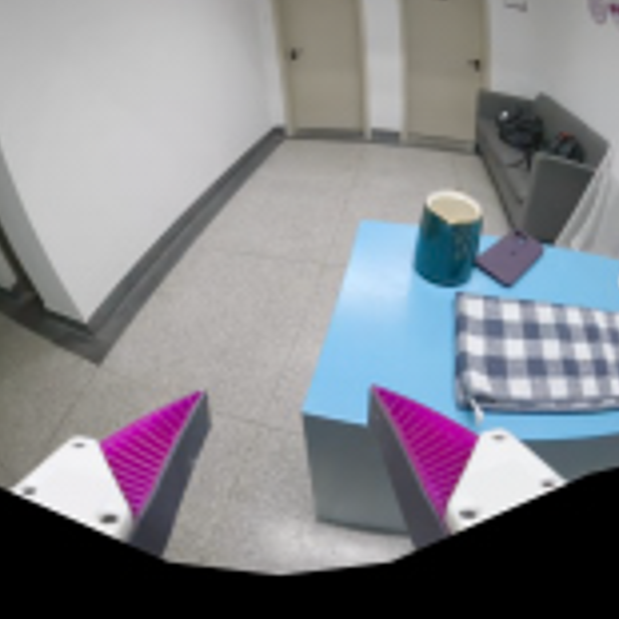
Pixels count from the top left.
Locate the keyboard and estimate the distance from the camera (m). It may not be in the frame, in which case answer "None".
None
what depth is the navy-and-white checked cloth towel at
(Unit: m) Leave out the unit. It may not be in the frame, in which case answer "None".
0.40
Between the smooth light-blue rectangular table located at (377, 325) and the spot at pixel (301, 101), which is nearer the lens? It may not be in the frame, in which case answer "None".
smooth light-blue rectangular table located at (377, 325)
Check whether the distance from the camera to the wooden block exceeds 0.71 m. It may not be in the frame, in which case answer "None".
None
